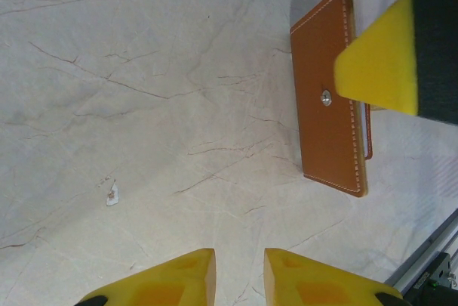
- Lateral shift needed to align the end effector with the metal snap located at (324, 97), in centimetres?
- right by 5.3 cm
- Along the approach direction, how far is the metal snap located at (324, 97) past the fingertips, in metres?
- around 0.107 m
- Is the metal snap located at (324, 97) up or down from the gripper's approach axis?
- up
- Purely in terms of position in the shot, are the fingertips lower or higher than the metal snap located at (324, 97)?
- lower
